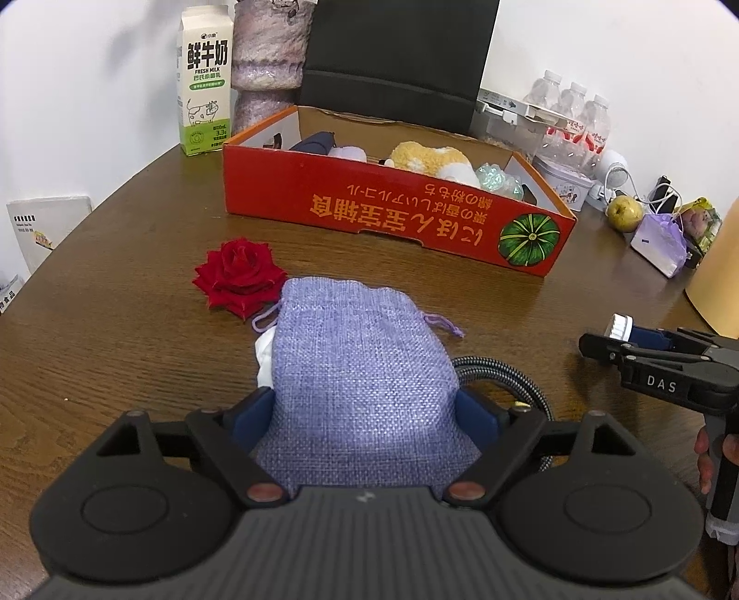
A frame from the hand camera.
the red box at column 370, row 213 distance from viewpoint - 0.29 m.
the purple pouch at column 360, row 365 distance from viewpoint - 0.15 m.
the point at column 84, row 421 distance from viewpoint - 0.14 m.
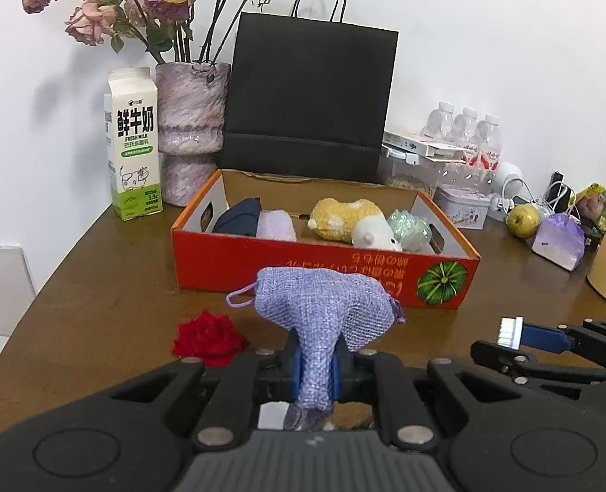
the black paper bag at column 310, row 100 distance from viewpoint - 0.50 m.
the milk carton at column 133, row 145 distance from viewpoint - 0.45 m.
the purple drawstring pouch at column 324, row 310 distance from viewpoint - 0.14 m.
